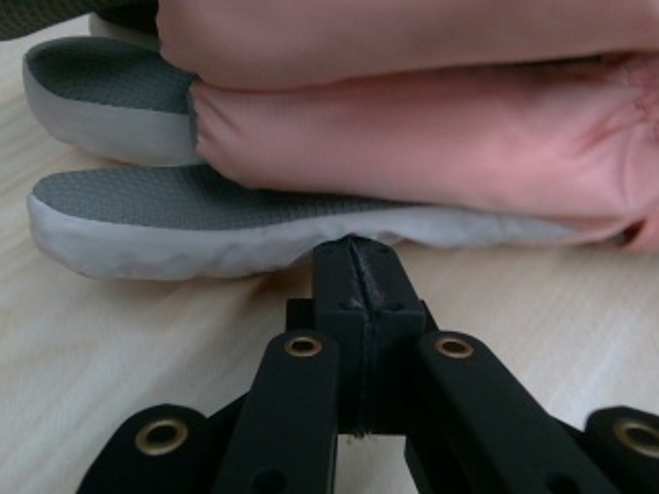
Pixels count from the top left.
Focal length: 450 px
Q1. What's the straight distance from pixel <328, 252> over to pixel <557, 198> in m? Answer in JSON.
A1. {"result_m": 0.054}

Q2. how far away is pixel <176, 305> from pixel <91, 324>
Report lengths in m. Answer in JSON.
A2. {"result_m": 0.021}

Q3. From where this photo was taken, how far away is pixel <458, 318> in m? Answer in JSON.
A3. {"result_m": 0.120}

